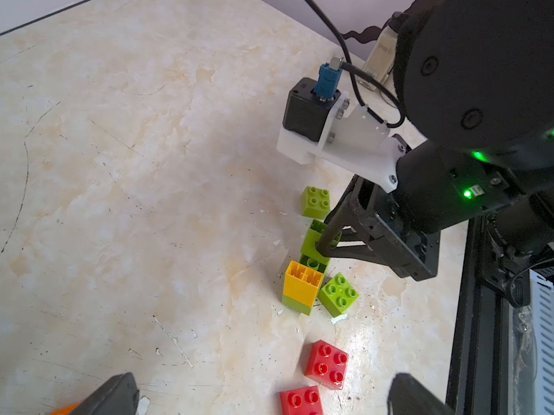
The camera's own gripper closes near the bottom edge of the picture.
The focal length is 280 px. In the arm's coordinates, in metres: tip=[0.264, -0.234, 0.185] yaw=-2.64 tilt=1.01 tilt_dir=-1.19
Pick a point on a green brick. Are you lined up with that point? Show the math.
Green brick: at (338, 295)
Where the gripper would land if lowered vertically: (220, 400)
Gap right in the picture ≈ 0.118 m
Gap up in the picture ≈ 0.093 m
Picture right, in the arm's axes = (cos(yaw), sin(yaw)) = (cos(-2.64), sin(-2.64)) = (-0.877, -0.481)
Picture up, in the arm's axes = (-sin(yaw), cos(yaw)) = (0.481, -0.877)
Move = gap right * picture right + gap up * picture up = 0.118 * (-0.877, -0.481) + 0.093 * (0.481, -0.877) = (-0.059, -0.138) m
New position = tip + move = (0.264, -0.234) + (-0.059, -0.138) = (0.205, -0.372) m
Length of the move = sqrt((-0.059)^2 + (-0.138)^2) = 0.150 m
Lined up (within 0.02 m)? 0.150 >= 0.02, so no
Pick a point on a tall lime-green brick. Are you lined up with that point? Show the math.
Tall lime-green brick: at (316, 201)
Where the gripper would land if lowered vertically: (220, 400)
Gap right in the picture ≈ 0.104 m
Gap up in the picture ≈ 0.203 m
Picture right, in the arm's axes = (cos(yaw), sin(yaw)) = (cos(-2.64), sin(-2.64)) = (-0.877, -0.481)
Picture up, in the arm's axes = (-sin(yaw), cos(yaw)) = (0.481, -0.877)
Move = gap right * picture right + gap up * picture up = 0.104 * (-0.877, -0.481) + 0.203 * (0.481, -0.877) = (0.006, -0.228) m
New position = tip + move = (0.264, -0.234) + (0.006, -0.228) = (0.270, -0.462) m
Length of the move = sqrt(0.006^2 + (-0.228)^2) = 0.228 m
Lined up (within 0.02 m)? 0.228 >= 0.02, so no
